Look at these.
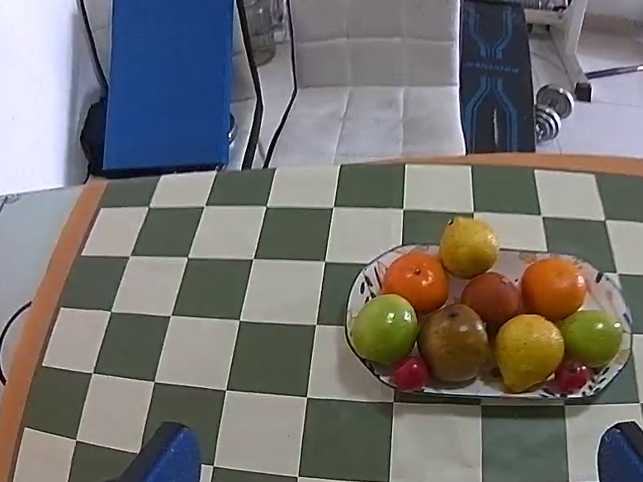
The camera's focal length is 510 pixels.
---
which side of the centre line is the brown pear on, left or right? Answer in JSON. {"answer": "right"}
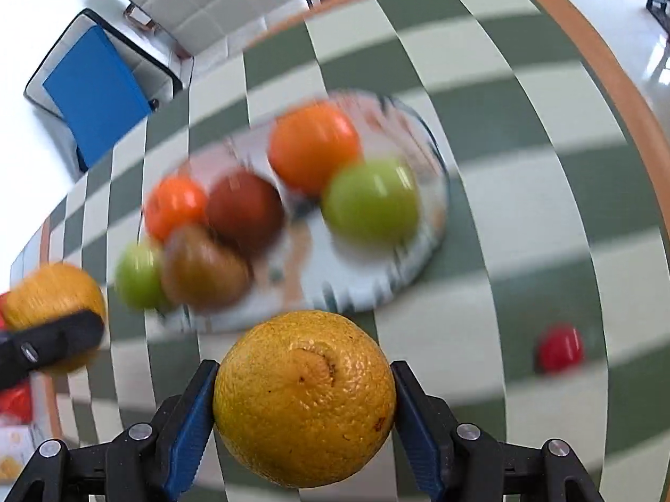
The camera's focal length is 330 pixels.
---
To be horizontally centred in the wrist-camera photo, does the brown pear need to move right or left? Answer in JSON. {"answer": "right"}
